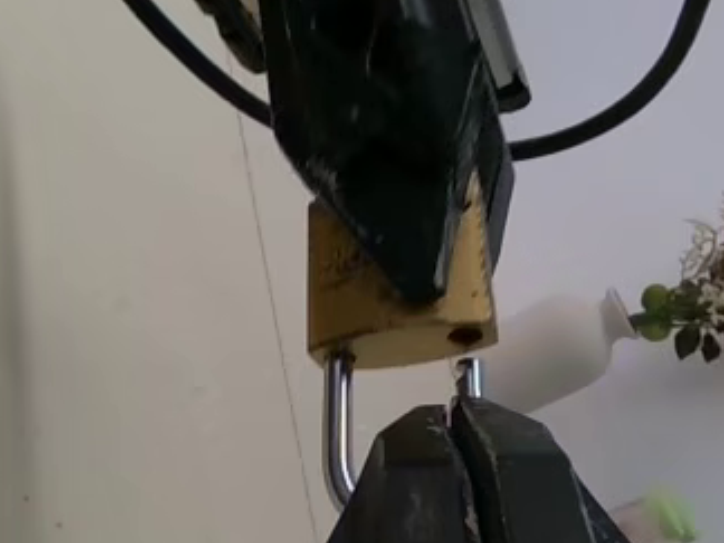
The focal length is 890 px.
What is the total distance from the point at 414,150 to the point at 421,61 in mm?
11

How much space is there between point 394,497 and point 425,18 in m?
0.067

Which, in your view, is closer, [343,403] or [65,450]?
[343,403]

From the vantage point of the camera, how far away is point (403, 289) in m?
0.108

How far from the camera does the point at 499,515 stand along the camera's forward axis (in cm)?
6.9

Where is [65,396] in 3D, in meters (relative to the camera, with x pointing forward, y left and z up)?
(0.280, 0.095, -0.040)

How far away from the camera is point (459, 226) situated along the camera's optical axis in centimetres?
11.4

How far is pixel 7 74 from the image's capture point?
343 millimetres

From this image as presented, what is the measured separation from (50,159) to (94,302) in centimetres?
6.2

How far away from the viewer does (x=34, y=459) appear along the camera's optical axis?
255mm

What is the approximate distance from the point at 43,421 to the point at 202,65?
11.8 cm

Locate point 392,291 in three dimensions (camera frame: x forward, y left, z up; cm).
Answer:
(11.2, -0.4, -0.3)

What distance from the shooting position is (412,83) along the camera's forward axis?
11.0 cm

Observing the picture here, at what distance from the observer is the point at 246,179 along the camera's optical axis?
490mm

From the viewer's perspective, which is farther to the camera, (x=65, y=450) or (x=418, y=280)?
(x=65, y=450)

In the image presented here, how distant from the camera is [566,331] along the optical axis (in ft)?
1.945

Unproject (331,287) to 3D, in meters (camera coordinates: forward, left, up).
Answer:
(0.118, 0.004, -0.002)

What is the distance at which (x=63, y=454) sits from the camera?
0.872 feet

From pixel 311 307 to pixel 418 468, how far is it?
1.93 inches
